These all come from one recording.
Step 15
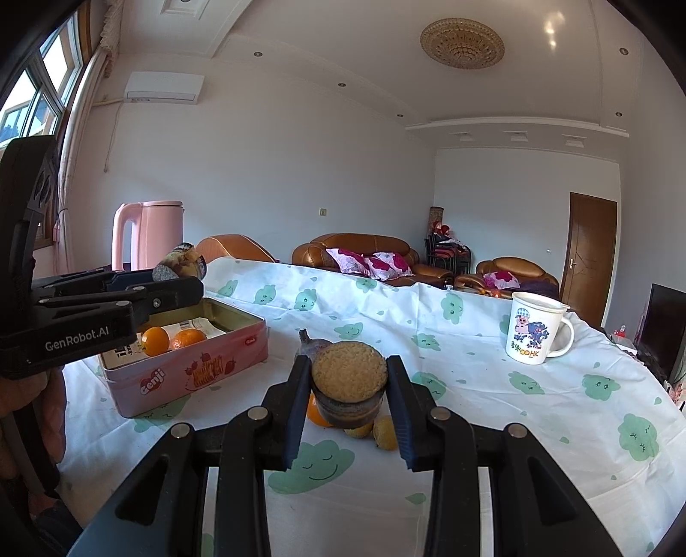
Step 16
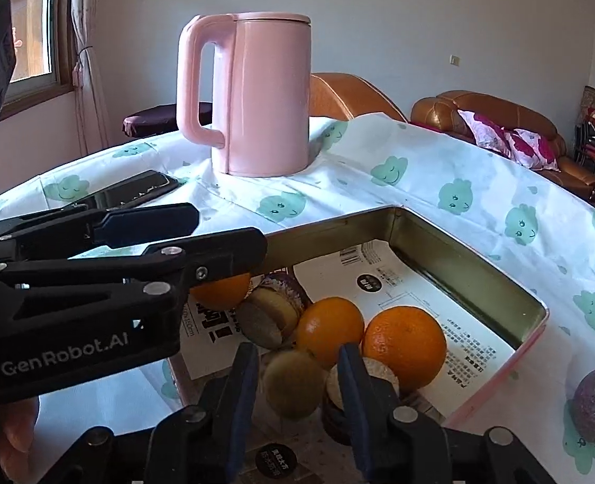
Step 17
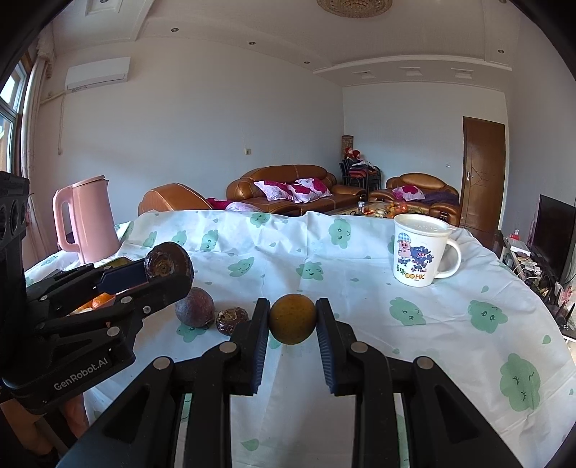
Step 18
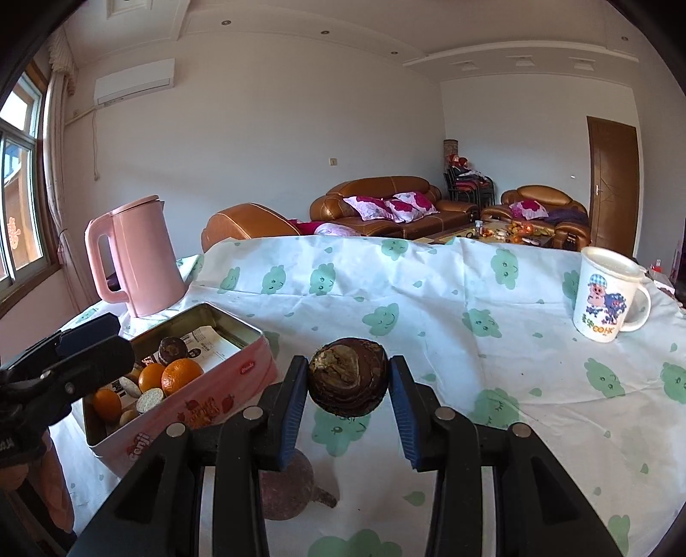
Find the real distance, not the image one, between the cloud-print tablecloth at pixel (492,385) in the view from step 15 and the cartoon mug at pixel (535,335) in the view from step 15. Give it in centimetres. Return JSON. {"answer_cm": 12}
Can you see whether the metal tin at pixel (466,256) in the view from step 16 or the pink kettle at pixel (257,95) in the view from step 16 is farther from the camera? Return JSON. {"answer": "pink kettle"}
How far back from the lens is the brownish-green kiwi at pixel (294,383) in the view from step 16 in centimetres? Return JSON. {"answer_cm": 13}
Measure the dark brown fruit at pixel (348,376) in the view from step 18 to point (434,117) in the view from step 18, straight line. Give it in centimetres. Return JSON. {"answer_cm": 487}
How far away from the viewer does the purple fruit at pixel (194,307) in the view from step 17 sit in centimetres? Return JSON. {"answer_cm": 22}
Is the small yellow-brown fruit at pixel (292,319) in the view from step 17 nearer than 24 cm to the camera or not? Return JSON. {"answer": true}
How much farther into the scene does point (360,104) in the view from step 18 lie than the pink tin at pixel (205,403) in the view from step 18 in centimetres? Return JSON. {"answer_cm": 255}
